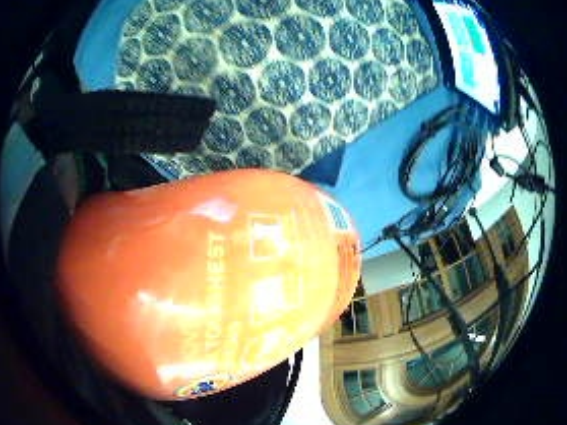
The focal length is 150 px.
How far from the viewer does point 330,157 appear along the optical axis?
0.542 ft

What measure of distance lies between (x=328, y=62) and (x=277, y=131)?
0.259ft

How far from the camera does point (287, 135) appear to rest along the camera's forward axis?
0.140 metres

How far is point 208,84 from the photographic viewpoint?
0.095 meters

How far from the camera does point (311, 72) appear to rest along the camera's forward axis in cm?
9.4

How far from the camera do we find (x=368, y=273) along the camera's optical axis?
994 millimetres

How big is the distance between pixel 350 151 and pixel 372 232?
0.770 feet

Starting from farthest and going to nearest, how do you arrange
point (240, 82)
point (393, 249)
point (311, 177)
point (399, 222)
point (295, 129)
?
point (393, 249), point (399, 222), point (311, 177), point (295, 129), point (240, 82)

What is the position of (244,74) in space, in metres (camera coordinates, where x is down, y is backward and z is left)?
(-0.113, -0.093, 0.031)

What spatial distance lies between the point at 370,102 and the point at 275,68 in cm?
9.5

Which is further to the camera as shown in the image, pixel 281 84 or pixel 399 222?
pixel 399 222

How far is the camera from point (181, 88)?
0.093m

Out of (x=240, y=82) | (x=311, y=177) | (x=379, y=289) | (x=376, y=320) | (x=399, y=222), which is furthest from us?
(x=376, y=320)

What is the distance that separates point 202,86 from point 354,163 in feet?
0.600

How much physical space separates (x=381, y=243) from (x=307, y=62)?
1.403 ft

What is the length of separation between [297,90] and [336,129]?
0.055m

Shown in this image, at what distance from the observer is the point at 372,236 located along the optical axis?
0.341 metres

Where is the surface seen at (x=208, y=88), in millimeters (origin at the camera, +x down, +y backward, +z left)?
(-108, -98, 65)

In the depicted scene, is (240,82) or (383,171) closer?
(240,82)

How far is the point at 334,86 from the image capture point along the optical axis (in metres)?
0.103

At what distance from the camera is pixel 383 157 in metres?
0.165

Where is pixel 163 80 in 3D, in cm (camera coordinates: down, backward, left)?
(-12.0, -8.2, 11.0)

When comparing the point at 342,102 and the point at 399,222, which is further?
the point at 399,222
